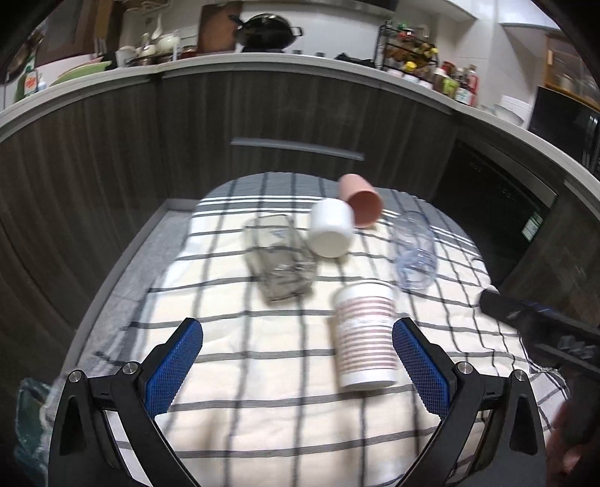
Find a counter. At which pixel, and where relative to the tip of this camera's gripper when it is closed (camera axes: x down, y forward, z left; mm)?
[263, 64], offset (-773, 535, 132)

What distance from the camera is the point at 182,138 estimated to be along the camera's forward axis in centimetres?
87.9

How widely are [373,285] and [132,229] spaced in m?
1.024

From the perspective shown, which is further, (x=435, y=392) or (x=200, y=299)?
(x=200, y=299)

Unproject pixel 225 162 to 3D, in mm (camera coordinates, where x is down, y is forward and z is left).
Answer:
(-422, 974, 329)

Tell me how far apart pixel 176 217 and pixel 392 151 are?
1.138 meters

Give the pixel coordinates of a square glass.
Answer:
(279, 259)

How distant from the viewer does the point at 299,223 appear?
1.258 ft

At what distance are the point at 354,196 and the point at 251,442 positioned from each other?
36.5 cm

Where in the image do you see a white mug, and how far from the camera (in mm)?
(332, 232), 294 mm

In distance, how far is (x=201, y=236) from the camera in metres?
0.331

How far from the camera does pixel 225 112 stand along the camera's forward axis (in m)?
0.809

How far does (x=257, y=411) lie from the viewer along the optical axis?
6.56 inches

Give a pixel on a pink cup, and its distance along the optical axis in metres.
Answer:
(360, 204), 0.377 metres

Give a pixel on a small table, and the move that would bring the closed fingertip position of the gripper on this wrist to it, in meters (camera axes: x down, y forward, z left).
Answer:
(215, 337), offset (0.052, 0.087, 0.084)

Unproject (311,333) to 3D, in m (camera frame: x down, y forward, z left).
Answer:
(0.086, 0.237, -0.016)

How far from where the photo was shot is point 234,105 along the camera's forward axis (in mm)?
789

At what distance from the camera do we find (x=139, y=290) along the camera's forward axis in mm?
773

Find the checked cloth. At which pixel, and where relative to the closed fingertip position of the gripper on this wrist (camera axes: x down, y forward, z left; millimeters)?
(263, 375), offset (80, 65, 32)

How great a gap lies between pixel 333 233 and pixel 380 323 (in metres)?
0.142

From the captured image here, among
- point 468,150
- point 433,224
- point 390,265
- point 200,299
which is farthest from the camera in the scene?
point 468,150

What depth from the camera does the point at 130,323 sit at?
0.206 meters

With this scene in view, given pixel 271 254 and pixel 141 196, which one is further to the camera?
pixel 141 196
